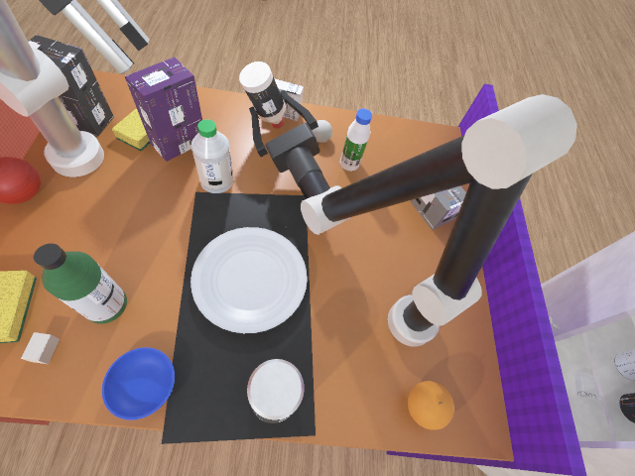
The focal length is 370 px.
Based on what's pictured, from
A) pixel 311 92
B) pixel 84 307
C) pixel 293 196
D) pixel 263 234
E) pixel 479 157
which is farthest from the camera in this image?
pixel 311 92

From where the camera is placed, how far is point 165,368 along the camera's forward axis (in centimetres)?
56.1

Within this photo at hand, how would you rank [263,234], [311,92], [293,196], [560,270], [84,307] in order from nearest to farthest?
[84,307], [263,234], [293,196], [560,270], [311,92]

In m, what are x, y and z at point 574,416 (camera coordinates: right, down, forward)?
(0.785, 0.543, 1.116)

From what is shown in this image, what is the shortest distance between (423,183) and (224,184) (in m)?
0.437

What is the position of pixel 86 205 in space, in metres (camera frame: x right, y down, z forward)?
(-0.434, -0.061, 0.689)

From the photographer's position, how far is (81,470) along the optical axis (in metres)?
1.046

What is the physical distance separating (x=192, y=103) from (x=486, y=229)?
0.578 meters

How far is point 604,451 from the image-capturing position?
66.4cm

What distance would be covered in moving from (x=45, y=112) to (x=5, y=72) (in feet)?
0.258

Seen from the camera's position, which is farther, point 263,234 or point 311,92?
point 311,92

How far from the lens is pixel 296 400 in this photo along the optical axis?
47.0 cm

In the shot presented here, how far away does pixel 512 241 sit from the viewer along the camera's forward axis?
0.646 m

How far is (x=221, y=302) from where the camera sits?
624 mm

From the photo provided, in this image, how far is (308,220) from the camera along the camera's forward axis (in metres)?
0.652

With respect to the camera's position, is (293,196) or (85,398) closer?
(85,398)

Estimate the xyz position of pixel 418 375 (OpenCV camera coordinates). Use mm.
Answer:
(169, 231, 614)

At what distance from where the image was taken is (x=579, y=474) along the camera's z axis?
1.513 ft

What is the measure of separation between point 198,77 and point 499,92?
1.691 m

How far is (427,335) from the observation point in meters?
0.613

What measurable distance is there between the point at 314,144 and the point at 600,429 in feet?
4.001

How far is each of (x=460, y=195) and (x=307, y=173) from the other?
30.9 centimetres
